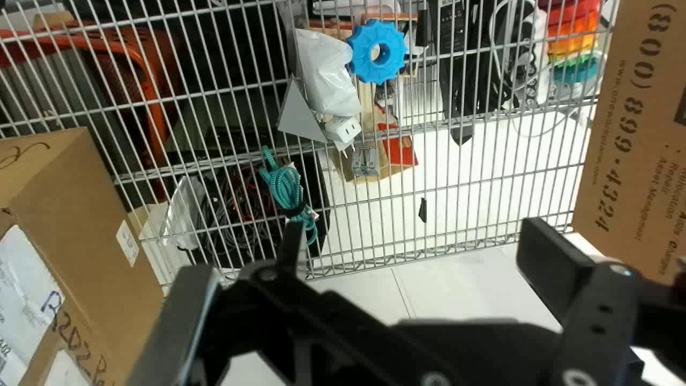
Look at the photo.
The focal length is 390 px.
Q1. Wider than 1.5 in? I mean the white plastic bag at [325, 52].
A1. yes

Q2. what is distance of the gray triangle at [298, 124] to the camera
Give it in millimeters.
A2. 551 mm

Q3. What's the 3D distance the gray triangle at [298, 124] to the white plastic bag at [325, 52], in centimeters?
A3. 10.5 cm

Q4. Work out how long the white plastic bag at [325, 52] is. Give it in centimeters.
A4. 10.5 cm

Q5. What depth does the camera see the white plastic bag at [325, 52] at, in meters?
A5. 0.497 m

